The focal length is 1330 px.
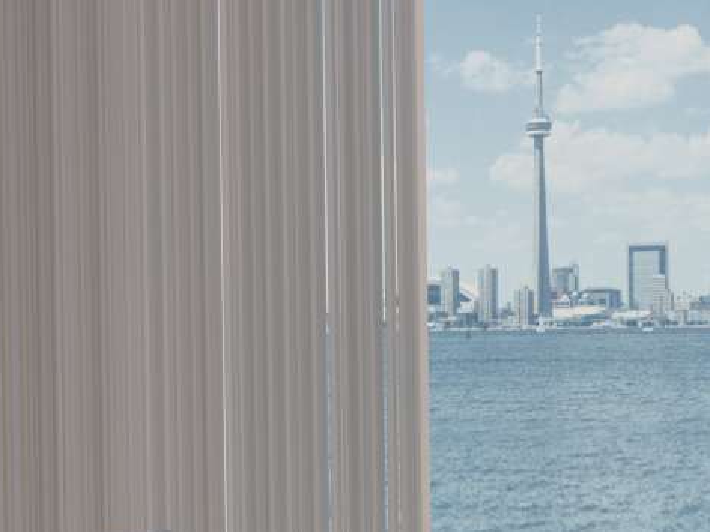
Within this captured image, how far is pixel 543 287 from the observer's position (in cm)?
3217

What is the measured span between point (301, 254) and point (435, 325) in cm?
3052

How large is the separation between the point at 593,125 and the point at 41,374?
30.3 meters

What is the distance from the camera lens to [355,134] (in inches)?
105

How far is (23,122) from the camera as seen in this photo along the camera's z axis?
101 inches

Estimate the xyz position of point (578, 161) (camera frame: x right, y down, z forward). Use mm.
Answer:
(5378, -2513, 32049)

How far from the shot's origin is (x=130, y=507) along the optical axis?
256 cm

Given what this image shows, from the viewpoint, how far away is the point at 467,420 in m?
32.7

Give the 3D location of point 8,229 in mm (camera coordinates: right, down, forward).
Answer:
(-647, -67, 2551)

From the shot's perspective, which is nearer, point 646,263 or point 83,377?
point 83,377

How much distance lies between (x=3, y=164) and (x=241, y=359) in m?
0.57

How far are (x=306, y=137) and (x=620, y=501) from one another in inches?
1178

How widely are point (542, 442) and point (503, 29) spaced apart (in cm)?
1013

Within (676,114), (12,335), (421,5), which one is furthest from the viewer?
(676,114)

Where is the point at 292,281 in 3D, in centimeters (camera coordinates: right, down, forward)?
(-12, 3, 267)

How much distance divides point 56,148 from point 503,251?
3027 centimetres

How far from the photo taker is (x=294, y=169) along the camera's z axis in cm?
265

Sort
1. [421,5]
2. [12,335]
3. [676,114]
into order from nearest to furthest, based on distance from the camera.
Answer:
1. [12,335]
2. [421,5]
3. [676,114]

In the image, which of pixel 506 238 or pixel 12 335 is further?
pixel 506 238

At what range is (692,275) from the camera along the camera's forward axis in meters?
31.0

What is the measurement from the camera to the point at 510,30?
32.8m

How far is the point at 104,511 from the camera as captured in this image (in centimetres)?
257

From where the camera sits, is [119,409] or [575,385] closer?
[119,409]
